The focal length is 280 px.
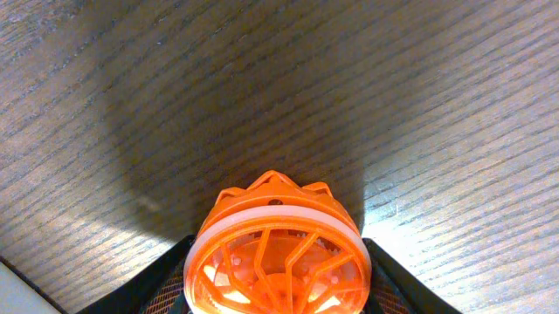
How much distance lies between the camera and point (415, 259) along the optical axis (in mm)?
103

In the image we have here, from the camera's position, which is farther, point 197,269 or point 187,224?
point 187,224

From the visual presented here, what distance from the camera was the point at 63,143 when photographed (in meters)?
0.08

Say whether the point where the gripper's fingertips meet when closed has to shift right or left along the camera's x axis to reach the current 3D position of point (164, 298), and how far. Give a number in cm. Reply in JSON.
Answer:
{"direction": "left", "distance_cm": 2.6}

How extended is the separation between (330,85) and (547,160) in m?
0.07

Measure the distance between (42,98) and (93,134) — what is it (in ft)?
0.05

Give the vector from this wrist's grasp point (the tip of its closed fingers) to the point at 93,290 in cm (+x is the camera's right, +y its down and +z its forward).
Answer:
(-6.9, 1.6, 1.1)

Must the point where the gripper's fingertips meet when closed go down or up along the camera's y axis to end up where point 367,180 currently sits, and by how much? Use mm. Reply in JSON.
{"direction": "up", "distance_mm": 27}

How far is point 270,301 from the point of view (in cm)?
7.2

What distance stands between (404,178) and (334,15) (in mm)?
53

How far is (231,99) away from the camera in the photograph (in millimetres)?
78

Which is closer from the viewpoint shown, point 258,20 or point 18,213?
point 258,20

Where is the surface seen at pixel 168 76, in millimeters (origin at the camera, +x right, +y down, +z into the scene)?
(-29, -21, 76)

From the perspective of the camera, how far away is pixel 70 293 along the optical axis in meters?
0.11

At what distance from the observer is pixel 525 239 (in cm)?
10.0

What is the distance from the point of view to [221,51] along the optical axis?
0.07 metres

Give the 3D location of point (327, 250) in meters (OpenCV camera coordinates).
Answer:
(0.013, 0.025, 0.074)

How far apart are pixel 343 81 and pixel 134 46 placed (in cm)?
5.6

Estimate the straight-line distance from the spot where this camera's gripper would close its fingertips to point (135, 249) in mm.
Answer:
49

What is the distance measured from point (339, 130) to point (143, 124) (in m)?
0.06

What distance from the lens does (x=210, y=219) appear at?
77mm

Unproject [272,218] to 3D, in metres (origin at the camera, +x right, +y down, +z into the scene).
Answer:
(-0.001, 0.015, 0.069)

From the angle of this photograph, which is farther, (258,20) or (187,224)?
(187,224)

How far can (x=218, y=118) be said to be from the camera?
0.08 m
